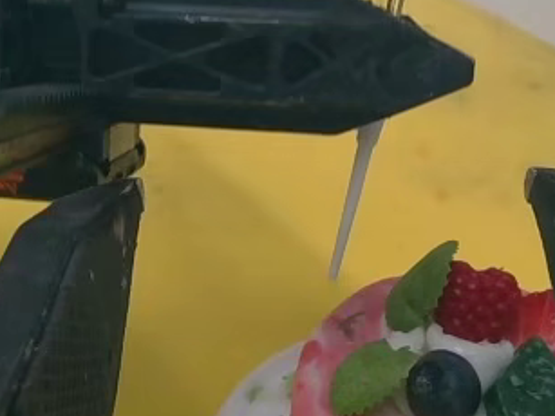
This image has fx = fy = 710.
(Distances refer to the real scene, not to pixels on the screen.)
the spot at pixel 479,407 to the spot at pixel 536,398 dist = 0.011 metres.
the spot at pixel 434,71 z-depth = 0.132 metres.
camera range to the spot at pixel 536,398 = 0.140 metres.
range the spot at pixel 431,288 to the spot at pixel 263,393 = 0.078 metres.
sensor-to-spot at pixel 263,393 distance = 0.216 metres.
the spot at pixel 371,75 range from camera = 0.130 metres.
front-most of the spot at pixel 479,407, the spot at pixel 67,266 = The spot at pixel 67,266.
depth of the spot at pixel 431,288 = 0.159 metres.
